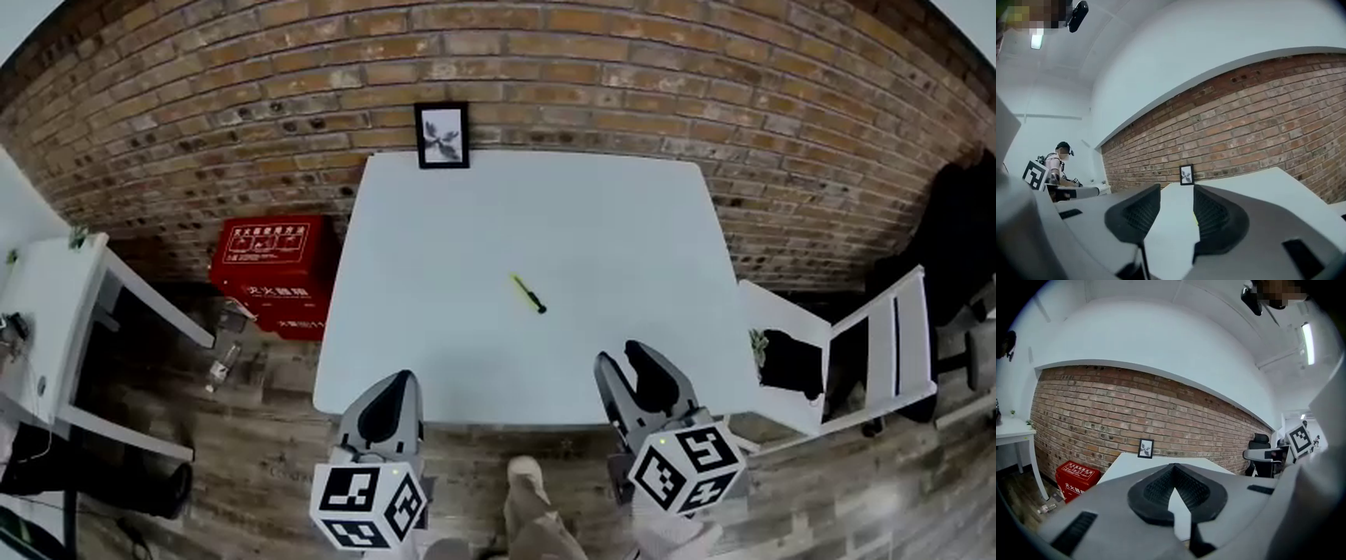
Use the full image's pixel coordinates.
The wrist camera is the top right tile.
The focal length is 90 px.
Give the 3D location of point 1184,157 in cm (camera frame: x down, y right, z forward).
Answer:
(13.4, 10.6, 70.2)

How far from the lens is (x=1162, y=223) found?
0.29m

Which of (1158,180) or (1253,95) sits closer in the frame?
(1253,95)

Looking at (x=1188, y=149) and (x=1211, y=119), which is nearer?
(x=1211, y=119)

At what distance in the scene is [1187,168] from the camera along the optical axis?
0.67 meters

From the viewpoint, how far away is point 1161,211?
0.39 m

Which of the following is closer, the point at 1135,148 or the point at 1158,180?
the point at 1158,180

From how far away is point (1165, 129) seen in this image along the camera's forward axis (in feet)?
2.63

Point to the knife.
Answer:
(1194,218)

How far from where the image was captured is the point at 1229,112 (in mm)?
521

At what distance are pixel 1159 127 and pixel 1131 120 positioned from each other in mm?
340

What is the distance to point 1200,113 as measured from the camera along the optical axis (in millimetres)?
629

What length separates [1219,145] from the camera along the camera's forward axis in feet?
1.85

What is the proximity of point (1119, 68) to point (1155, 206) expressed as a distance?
1.62 meters

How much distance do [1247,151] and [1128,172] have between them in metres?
1.27

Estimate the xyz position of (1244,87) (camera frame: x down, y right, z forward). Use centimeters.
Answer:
(-34.8, 47.6, 45.6)

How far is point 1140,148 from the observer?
3.226ft

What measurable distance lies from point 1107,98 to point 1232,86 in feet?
5.15
